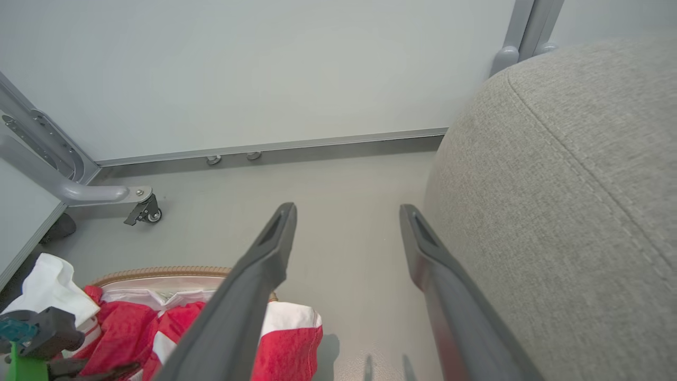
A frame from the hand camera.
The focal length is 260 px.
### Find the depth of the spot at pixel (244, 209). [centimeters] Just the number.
57

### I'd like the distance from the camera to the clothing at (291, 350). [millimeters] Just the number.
240

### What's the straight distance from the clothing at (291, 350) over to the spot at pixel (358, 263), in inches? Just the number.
9

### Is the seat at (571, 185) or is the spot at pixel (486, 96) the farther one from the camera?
spot at pixel (486, 96)

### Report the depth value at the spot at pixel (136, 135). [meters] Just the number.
0.57

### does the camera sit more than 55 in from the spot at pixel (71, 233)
no

